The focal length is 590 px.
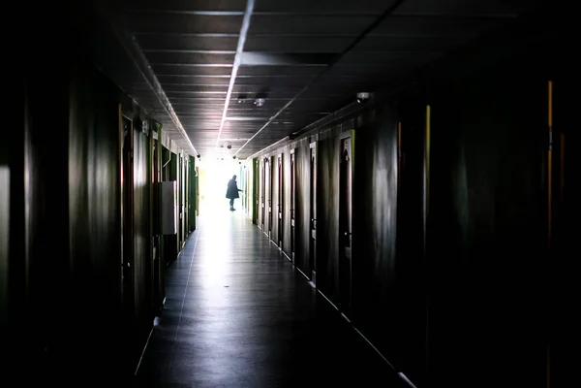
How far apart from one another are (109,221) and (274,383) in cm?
178

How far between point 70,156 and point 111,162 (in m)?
1.15

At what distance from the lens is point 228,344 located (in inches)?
221

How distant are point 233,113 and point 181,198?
5666 mm

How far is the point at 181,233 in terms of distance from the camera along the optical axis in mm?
13148

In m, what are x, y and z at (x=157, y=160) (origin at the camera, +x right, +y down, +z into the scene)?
(-1.66, -0.42, 7.32)

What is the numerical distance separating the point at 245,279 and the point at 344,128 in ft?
11.0

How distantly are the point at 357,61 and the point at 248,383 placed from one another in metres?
2.61

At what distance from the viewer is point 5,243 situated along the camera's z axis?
2498mm

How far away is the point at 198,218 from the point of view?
23172mm

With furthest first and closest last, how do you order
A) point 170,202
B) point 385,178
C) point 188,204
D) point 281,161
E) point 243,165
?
point 243,165 → point 188,204 → point 281,161 → point 170,202 → point 385,178

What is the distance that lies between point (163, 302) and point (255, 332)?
5.94 feet

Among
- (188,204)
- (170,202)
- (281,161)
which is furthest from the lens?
(188,204)

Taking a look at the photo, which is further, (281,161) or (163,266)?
(281,161)

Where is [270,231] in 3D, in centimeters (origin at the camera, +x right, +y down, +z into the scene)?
(-53, 99, 1555)

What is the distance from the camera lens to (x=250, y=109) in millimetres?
7496

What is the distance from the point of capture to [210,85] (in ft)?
18.4

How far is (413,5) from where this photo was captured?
9.82 ft

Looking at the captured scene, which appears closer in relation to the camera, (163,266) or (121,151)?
(121,151)

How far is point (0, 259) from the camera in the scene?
2.54 metres

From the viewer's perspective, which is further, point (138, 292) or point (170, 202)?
point (170, 202)

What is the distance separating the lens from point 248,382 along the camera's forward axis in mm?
4574

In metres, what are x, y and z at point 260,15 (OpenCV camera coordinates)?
(-0.16, -0.97, 3.18)
